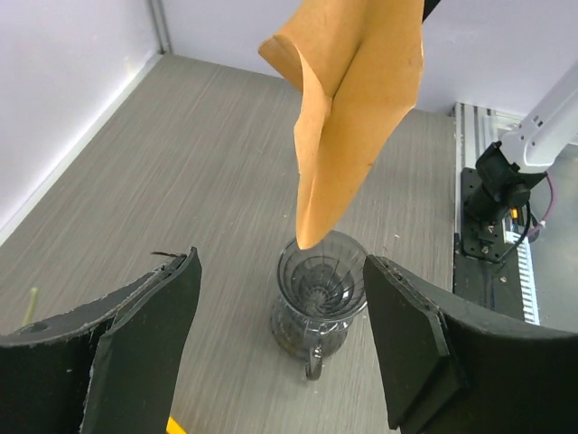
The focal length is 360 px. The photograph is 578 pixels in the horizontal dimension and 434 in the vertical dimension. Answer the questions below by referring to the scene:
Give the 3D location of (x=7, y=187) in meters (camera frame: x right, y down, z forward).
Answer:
(-0.460, -0.051, 0.572)

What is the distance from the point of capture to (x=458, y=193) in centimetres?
66.7

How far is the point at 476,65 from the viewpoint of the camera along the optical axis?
0.74 m

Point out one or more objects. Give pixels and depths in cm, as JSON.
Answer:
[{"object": "dripper", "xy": [321, 294], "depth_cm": 43.1}, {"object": "filter", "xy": [357, 108], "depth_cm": 13.4}]

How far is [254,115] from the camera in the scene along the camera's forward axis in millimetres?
754

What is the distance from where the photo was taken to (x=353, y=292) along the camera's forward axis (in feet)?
1.28

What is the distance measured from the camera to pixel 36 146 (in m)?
0.61

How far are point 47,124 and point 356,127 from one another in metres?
0.67

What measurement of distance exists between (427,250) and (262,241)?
0.28m

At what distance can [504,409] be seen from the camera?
0.06 metres

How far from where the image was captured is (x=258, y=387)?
461 mm

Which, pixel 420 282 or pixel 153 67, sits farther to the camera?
pixel 153 67

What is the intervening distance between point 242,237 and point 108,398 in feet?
1.68

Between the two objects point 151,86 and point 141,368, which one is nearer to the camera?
point 141,368

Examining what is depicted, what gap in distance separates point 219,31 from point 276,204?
47.6 centimetres

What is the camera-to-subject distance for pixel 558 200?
673 millimetres

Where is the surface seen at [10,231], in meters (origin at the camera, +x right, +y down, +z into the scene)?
(-0.452, 0.021, 0.567)
